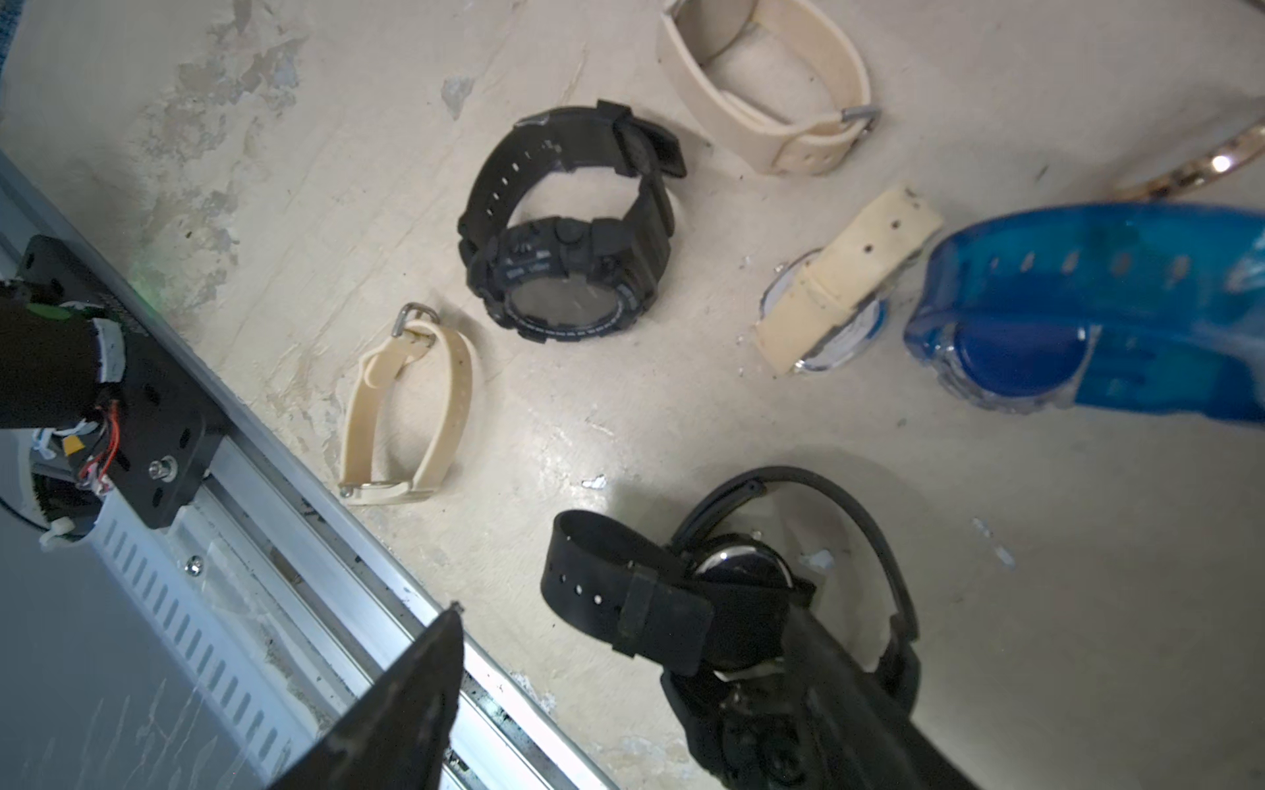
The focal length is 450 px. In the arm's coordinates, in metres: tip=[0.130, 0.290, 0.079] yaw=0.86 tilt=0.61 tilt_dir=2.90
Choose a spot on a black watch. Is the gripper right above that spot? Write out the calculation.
Black watch: at (564, 278)
Where the gripper would land: (657, 598)
Error right in the picture ≈ -0.027 m
Error up in the picture ≈ 0.084 m
Picture right, in the arm's axes = (cos(yaw), sin(yaw)) = (cos(0.86), sin(0.86)) = (0.652, 0.758)
Picture up, in the arm's axes = (-sin(yaw), cos(yaw)) = (-0.758, 0.652)
Move = error right · picture right + error up · picture up = -0.027 · (0.652, 0.758) + 0.084 · (-0.758, 0.652) = (-0.081, 0.034) m
New position = tip + move = (0.130, 0.290) + (-0.081, 0.034) = (0.049, 0.324) m
Length of the move = √((-0.081)² + 0.034²) = 0.088 m
Lined up (within 0.02 m)? 0.088 ≥ 0.02, so no
